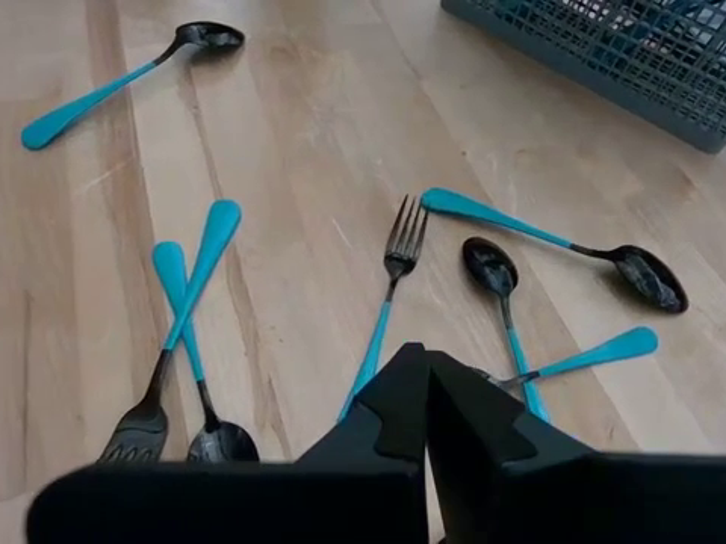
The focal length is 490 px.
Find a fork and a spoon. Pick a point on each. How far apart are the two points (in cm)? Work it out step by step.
Fork: pixel (403, 247), depth ≈ 32.9 cm
Spoon: pixel (648, 274), depth ≈ 33.3 cm
Gap across the image ≈ 16.8 cm
Depth gap = 33.3 - 32.9 = 0.4 cm
Distance = √(gap across the image² + depth gap²) = √(16.8² + 0.4²) = 16.8 cm
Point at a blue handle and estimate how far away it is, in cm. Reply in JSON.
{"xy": [168, 254], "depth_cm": 30.0}
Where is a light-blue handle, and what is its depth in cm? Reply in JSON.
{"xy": [47, 127], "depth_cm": 33.6}
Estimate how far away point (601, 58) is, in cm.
44.0
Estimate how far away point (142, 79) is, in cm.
38.3
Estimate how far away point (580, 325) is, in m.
0.318
